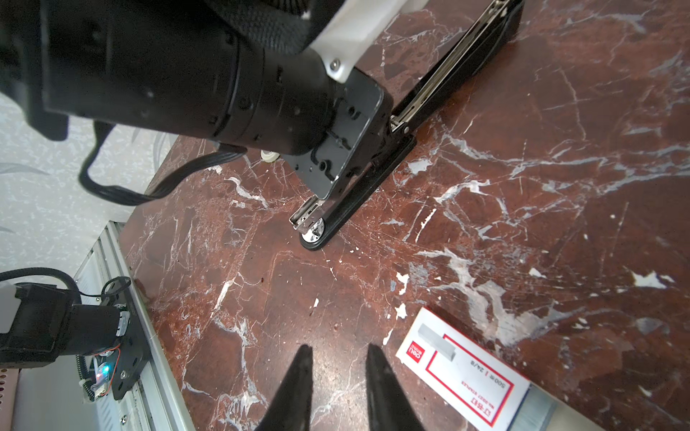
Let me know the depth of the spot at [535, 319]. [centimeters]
15.5 centimetres, roughly.
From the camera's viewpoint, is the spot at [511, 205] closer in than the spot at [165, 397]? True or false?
true
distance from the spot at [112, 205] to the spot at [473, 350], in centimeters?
Close to 76.4 centimetres.
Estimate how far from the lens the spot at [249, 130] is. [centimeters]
Roughly 11.1 centimetres.
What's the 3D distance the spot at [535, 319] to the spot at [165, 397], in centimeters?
My estimate is 39.3 centimetres.
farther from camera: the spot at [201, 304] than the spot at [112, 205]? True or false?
false
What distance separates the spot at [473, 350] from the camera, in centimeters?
Roughly 15.7 centimetres.
